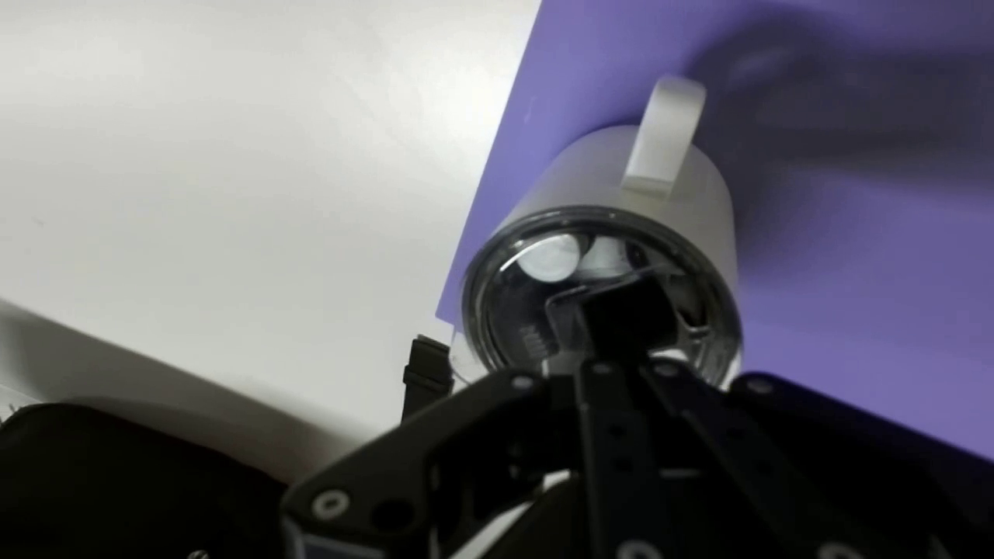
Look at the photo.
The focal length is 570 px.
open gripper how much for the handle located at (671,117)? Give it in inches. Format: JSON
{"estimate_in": 0.6}
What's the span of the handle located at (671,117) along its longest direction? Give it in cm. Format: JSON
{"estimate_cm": 3.5}
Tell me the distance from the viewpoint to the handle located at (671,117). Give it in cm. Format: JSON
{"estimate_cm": 15.8}
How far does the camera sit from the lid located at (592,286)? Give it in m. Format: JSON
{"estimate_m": 0.176}
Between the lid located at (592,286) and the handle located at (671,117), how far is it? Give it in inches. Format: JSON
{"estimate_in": 2.1}
